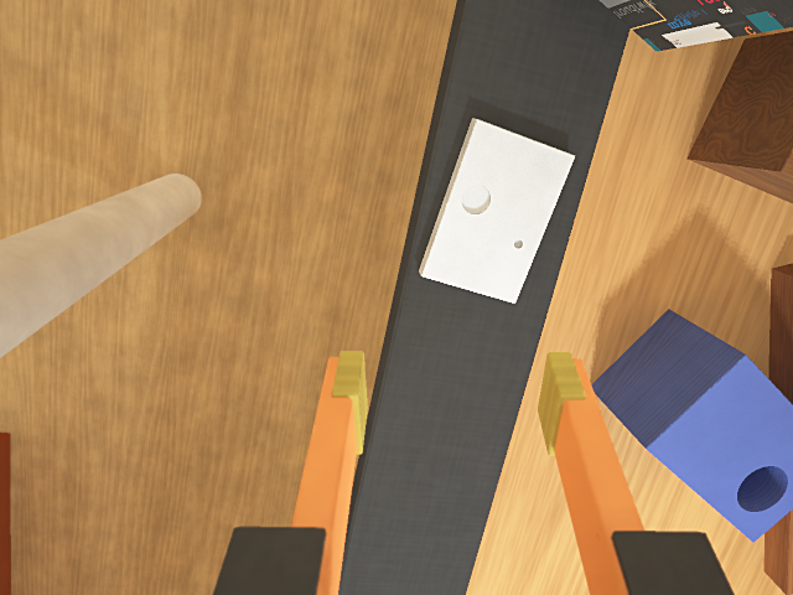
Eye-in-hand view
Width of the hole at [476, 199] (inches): 0.6
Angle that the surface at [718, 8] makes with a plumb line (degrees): 0
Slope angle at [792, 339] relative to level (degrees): 88
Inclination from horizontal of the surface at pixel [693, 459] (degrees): 0
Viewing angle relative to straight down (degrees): 20
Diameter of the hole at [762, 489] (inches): 1.2
